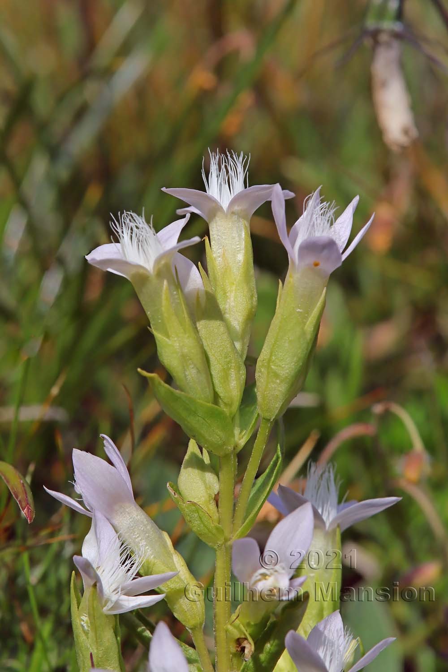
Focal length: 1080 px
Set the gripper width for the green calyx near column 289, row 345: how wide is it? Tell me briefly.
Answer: Around 0.6 centimeters across.
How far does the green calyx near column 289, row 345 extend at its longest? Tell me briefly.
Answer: Looks like 1.7 centimeters.
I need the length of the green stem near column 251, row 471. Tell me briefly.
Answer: 1.3 centimeters end to end.
